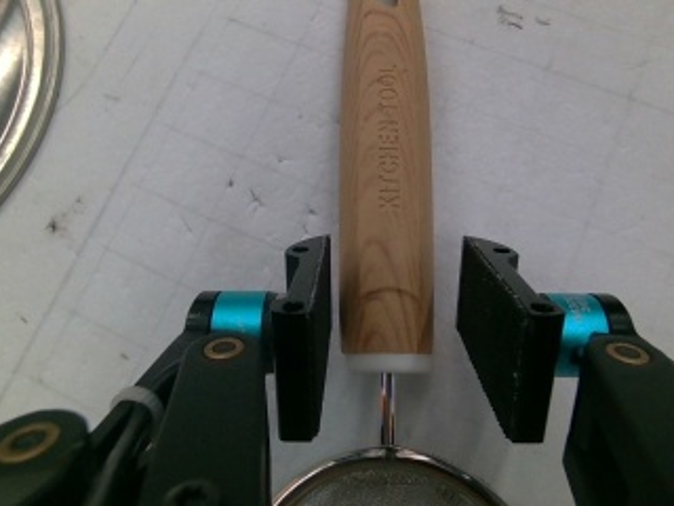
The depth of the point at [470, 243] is 0.094 m.
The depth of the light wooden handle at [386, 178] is 0.113 m.
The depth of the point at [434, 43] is 0.134 m.
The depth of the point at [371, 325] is 0.107 m.
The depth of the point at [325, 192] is 0.128 m.
